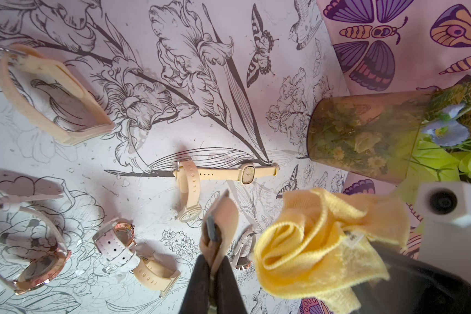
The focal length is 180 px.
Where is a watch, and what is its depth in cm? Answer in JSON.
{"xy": [44, 269], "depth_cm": 14.5}
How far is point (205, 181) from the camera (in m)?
0.259
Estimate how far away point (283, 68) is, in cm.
31.3
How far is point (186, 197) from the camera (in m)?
0.233
